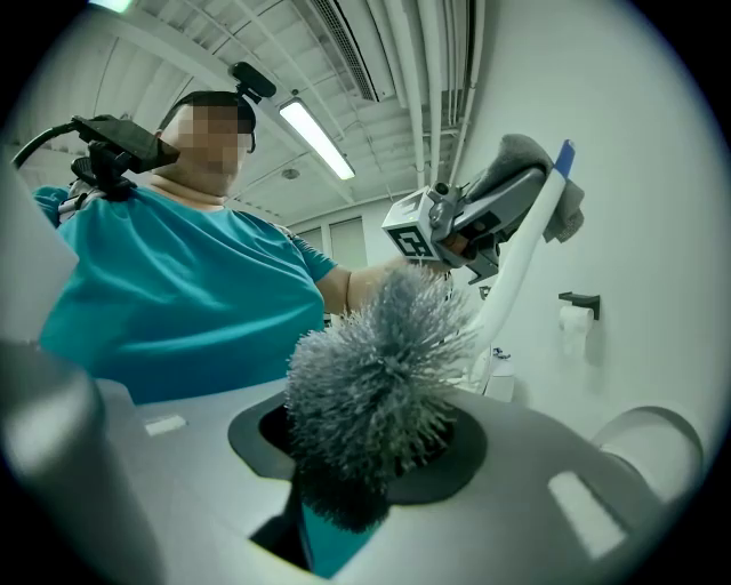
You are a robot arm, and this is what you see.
Work out how far the spot at pixel [404, 232] is from the camera's viewpoint. Round it. Say it as you would aloud.
Twenty-one centimetres.
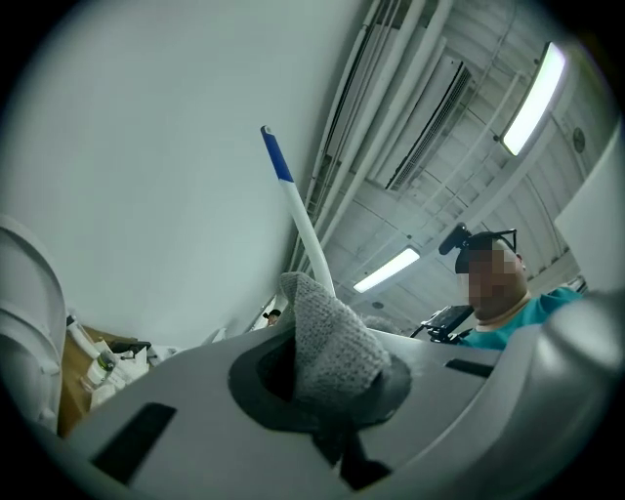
Work out how far the spot at pixel [275, 298] is from the camera's viewpoint. Round it. Say it as you would aloud.
Four hundred fifty-seven centimetres.
